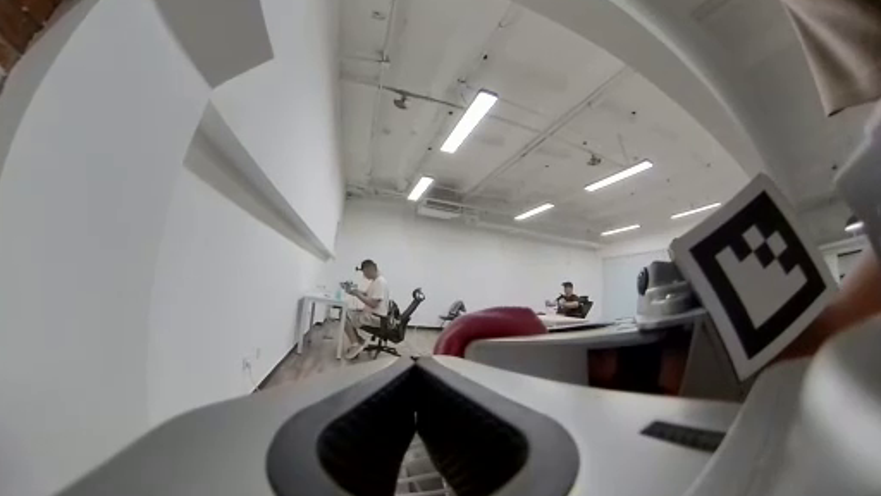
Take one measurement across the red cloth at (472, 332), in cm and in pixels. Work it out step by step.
True size ≈ 6.7 cm
Endpoints: (436, 342), (536, 315)
Apparent size = √((536 - 436)² + (342 - 315)²) = 104 px
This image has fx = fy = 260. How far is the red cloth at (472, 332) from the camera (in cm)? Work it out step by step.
Distance from the camera = focal length · true size / apparent size = 260 · 6.7 / 104 = 16.8 cm
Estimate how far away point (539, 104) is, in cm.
279.9
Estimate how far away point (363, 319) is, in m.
3.16
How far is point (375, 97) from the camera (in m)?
2.91
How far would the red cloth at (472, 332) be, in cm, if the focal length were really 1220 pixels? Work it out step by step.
Distance from the camera = focal length · true size / apparent size = 1220 · 6.7 / 104 = 78.6 cm
